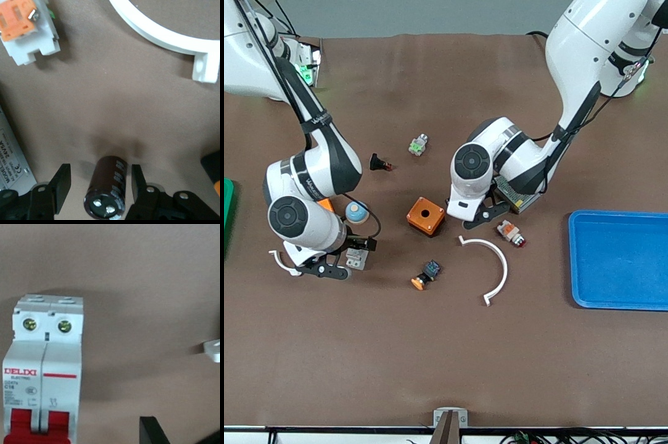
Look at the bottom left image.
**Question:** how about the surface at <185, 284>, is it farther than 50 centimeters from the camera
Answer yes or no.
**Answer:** No

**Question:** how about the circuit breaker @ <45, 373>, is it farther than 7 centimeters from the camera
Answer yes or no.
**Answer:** Yes

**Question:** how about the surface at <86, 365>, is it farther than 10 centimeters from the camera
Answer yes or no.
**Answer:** Yes

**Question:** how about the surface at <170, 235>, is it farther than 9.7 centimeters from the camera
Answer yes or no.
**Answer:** Yes

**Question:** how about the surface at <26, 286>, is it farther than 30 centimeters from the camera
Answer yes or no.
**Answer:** No

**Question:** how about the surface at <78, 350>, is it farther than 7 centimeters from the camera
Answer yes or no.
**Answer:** Yes

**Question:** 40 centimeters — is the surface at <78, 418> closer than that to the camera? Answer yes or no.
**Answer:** Yes

